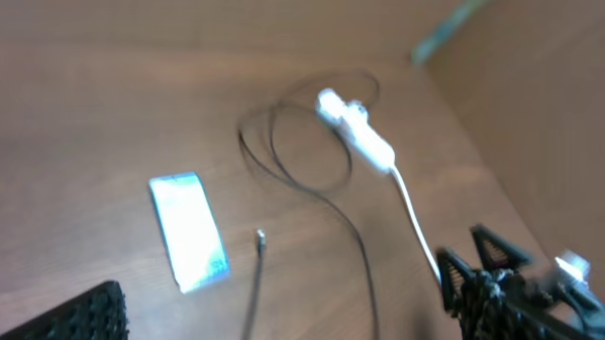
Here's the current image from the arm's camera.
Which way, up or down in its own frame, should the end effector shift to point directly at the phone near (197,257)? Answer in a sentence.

In the end effector's frame, pointing straight at the phone near (197,257) requires the gripper to move down.

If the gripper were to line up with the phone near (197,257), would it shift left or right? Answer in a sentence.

The lateral correction needed for the phone near (197,257) is to the left.

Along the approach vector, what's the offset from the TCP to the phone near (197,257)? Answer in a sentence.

Counting only the direction the gripper points, the phone near (197,257) is ahead of the jaw tips by 29.6 centimeters.

